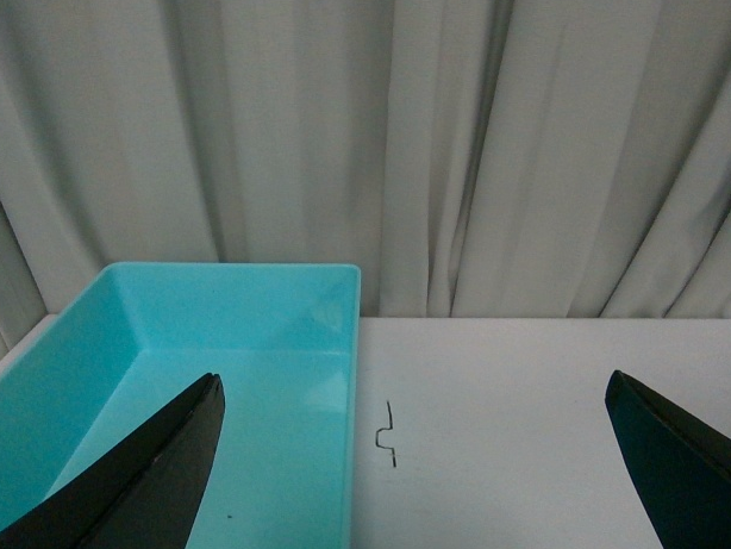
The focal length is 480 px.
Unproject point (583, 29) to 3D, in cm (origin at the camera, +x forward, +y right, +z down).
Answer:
(36.8, 17.0, -19.1)

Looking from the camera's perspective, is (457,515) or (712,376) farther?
(712,376)

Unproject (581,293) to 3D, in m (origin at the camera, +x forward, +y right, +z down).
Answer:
(0.537, 0.245, 0.022)

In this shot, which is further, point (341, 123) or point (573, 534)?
point (341, 123)

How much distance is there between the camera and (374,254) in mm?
513

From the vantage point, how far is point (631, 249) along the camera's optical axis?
0.505 m

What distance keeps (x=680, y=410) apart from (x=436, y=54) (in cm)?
35.0

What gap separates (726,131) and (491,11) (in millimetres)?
236

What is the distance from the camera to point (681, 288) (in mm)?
529

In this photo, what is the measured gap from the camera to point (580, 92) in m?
0.394

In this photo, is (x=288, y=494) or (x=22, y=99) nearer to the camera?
(x=288, y=494)

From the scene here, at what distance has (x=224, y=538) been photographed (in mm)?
322

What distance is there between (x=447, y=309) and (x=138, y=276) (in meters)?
0.327

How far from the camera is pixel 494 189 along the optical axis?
45.2cm

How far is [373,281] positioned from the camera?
532 mm

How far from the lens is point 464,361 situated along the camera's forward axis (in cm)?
48.7

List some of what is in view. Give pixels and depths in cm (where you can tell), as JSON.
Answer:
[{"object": "small bent dark wire", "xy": [389, 416]}, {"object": "grey curtain", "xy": [378, 128], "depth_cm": 43.9}, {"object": "empty turquoise bin", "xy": [330, 297], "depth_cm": 46.1}]

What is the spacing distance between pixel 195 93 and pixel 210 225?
125mm
